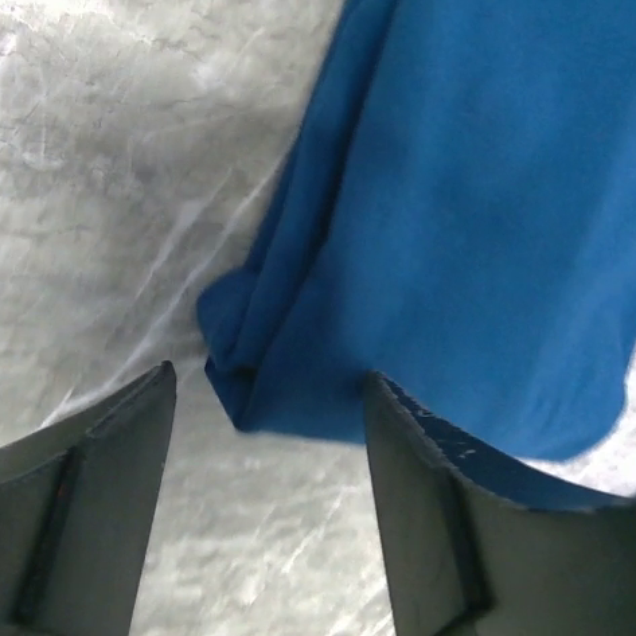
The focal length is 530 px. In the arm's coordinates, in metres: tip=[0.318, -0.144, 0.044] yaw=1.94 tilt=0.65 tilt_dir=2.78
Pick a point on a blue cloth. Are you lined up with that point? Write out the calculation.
Blue cloth: at (488, 213)
Where the gripper would land, going straight down: (267, 380)
Offset right in the image ~ 0.072 m
Offset up in the image ~ 0.043 m
Image right, in the arm's axes = (cos(yaw), sin(yaw)) = (cos(1.94), sin(1.94)) = (-0.361, 0.933)
Image up, in the arm's axes = (-sin(yaw), cos(yaw)) = (-0.933, -0.361)
Move = offset right * image right + offset up * image up = 0.072 * (-0.361, 0.933) + 0.043 * (-0.933, -0.361) = (-0.066, 0.052) m
Target = tip + move = (0.318, -0.144) + (-0.066, 0.052) = (0.252, -0.092) m
Distance to move = sqrt((-0.066)**2 + 0.052**2) = 0.084 m
Lined up (within 0.02 m)? 0.084 >= 0.02, so no
